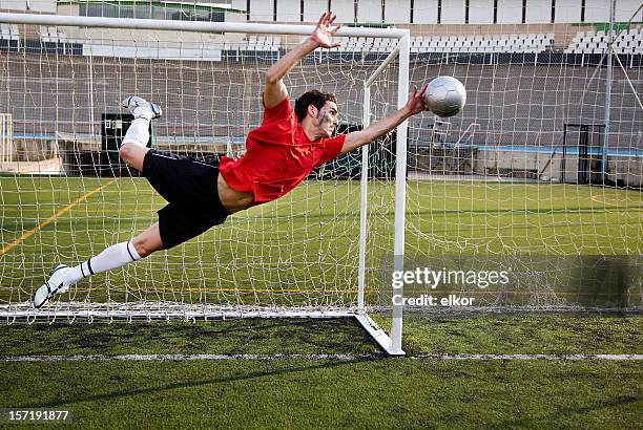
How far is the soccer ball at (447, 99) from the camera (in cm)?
452.0
